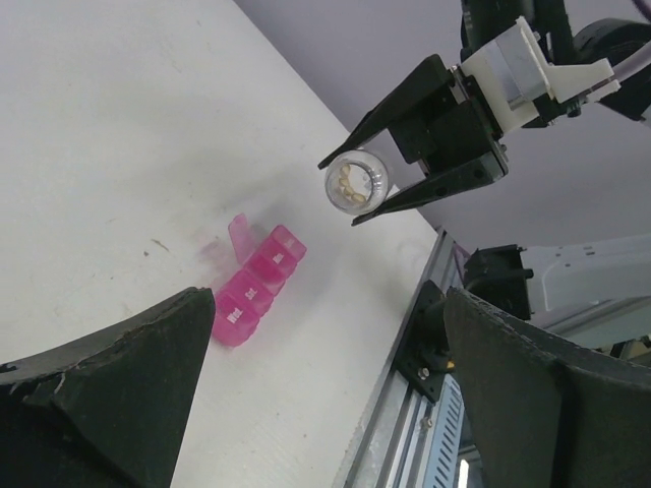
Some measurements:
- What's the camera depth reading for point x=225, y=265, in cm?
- Somewhere near 35.8 cm.
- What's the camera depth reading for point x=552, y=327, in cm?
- Somewhere near 71.7 cm.
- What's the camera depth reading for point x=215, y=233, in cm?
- Somewhere near 37.0 cm.
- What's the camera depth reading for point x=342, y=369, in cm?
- Somewhere near 38.3 cm.
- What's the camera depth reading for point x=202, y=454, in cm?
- Somewhere near 25.6 cm.
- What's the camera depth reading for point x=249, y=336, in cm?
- Somewhere near 30.7 cm.
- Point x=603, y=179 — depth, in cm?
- Somewhere near 64.6 cm.
